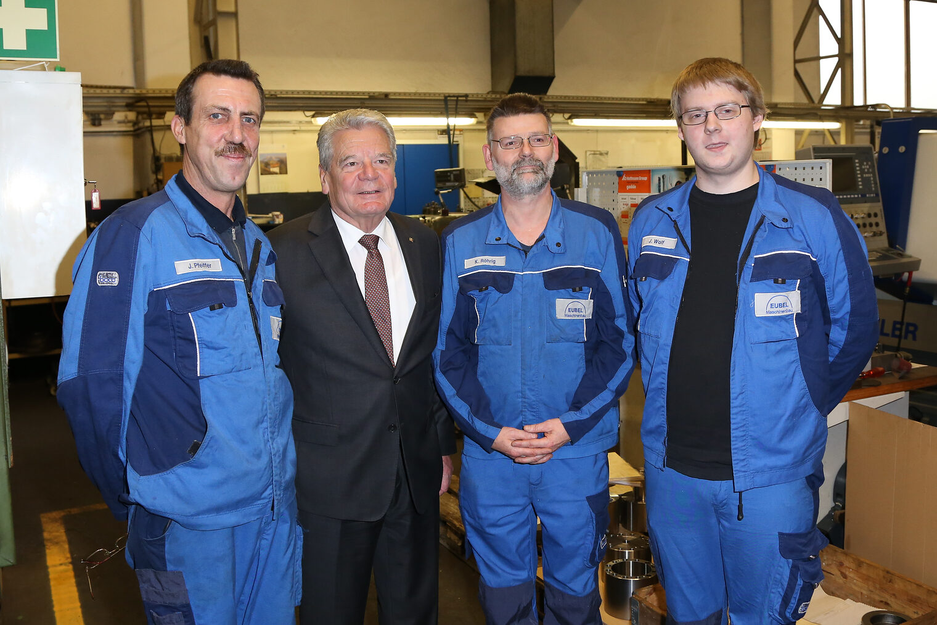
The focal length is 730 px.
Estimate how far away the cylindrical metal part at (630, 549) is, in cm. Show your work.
Opposite edges: (604, 557), (651, 556)
True size ≈ 19.6 cm
Size in the image = √((651 - 604)² + (557 - 556)²) = 47 px
Distance from the camera = focal length × true size / size in the image = 730 × 19.6 / 47 = 304.4 cm
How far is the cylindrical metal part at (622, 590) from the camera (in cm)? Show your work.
Opposite edges: (628, 559), (628, 619)
True size ≈ 22.8 cm
Size in the image = 619 - 559 = 60 px
Distance from the camera = focal length × true size / size in the image = 730 × 22.8 / 60 = 277.4 cm
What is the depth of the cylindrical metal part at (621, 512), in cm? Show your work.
Opposite edges: (620, 494), (621, 531)
True size ≈ 16.7 cm
Size in the image = √((621 - 620)² + (531 - 494)²) = 37 px
Distance from the camera = focal length × true size / size in the image = 730 × 16.7 / 37 = 329.5 cm
